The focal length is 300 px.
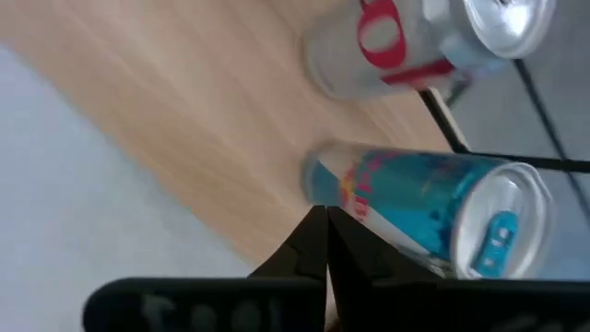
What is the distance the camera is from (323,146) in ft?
0.755

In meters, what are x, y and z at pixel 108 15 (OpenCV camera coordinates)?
(-0.107, -0.086, 0.166)

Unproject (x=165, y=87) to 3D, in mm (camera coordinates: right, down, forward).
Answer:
(-81, -49, 181)

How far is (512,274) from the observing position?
0.485 ft

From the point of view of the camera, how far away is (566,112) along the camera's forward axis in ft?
5.340

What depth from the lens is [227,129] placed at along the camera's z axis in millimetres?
199

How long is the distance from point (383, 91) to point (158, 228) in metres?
0.163

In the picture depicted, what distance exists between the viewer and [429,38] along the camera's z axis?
0.117m

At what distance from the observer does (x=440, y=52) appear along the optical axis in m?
0.119

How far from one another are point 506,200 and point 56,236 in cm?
24.0

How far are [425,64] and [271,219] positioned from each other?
144 millimetres

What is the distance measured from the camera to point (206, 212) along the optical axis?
0.657ft

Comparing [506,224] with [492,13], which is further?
[506,224]

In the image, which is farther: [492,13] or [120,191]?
[120,191]

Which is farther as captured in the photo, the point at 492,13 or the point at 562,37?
the point at 562,37

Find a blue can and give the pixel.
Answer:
(416,199)

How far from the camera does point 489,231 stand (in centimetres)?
13.6

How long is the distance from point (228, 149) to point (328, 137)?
7.7 cm
